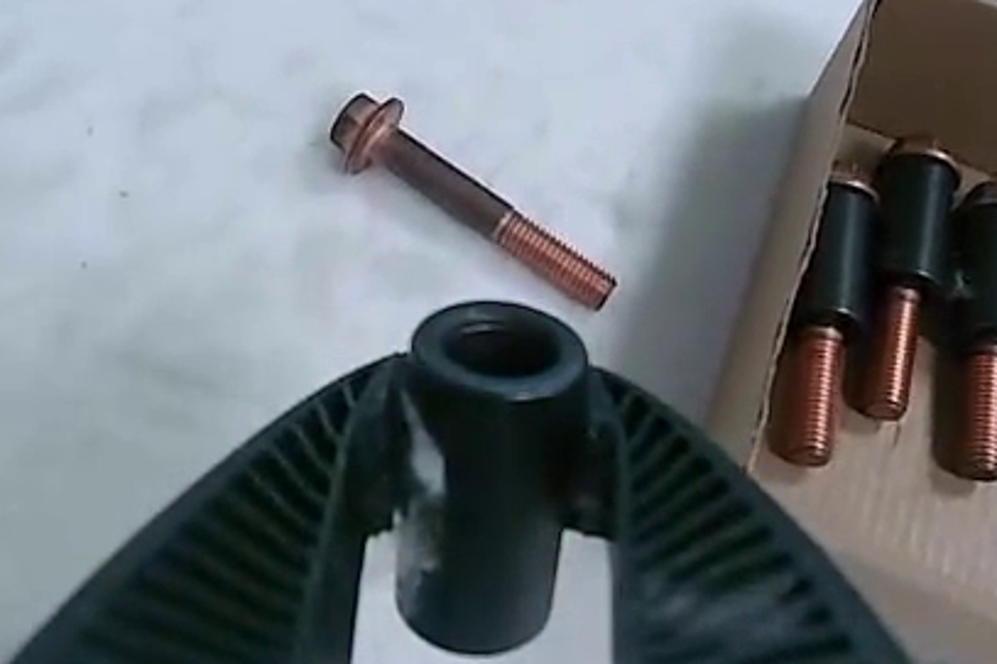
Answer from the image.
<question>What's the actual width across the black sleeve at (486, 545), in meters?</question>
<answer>Approximately 0.020 meters.</answer>
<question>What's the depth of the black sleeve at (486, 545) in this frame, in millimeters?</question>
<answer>It's 121 millimeters away.</answer>
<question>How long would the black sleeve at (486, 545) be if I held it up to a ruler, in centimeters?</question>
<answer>That's around 4.1 centimeters.</answer>
